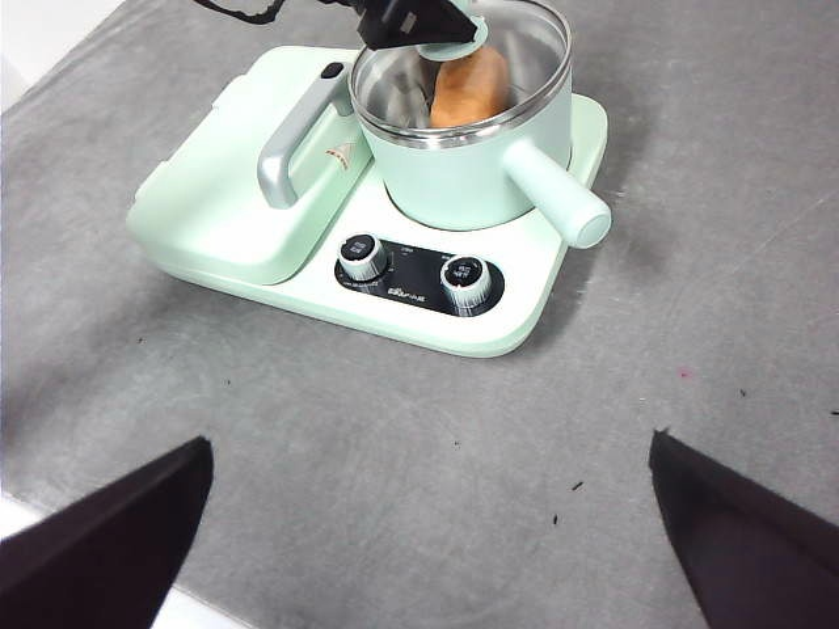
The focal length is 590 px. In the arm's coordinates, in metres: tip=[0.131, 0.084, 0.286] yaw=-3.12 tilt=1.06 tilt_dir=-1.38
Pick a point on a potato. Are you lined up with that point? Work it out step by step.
Potato: at (469, 87)
Going straight down, the gripper lands: below the picture
Gap right in the picture ≈ -0.007 m
Gap up in the picture ≈ 0.326 m
Picture right, in the arm's axes = (cos(yaw), sin(yaw)) = (cos(-3.12), sin(-3.12)) = (-1.000, -0.022)
Picture up, in the arm's axes = (-sin(yaw), cos(yaw)) = (0.022, -1.000)
Move = gap right × picture right + gap up × picture up = -0.007 × (-1.000, -0.022) + 0.326 × (0.022, -1.000) = (0.014, -0.326) m
New position = tip + move = (0.131, 0.084) + (0.014, -0.326) = (0.145, -0.242) m
Length of the move = √(0.014² + (-0.326)²) = 0.326 m
Lined up (within 0.02 m)? 0.326 ≥ 0.02, so no
